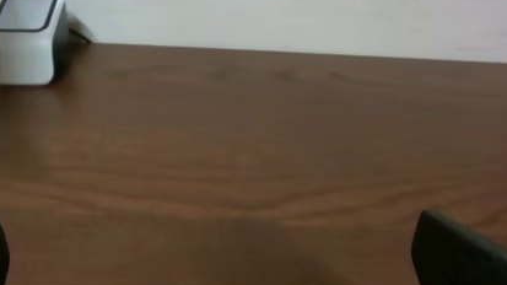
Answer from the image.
### Would the gripper have to move left or right to meet the scanner at <25, 38>?
left

### Forward gap along the gripper's pointing direction between gripper tips and the scanner at <25, 38>? Measure in m. A rough figure will do.
about 0.38 m

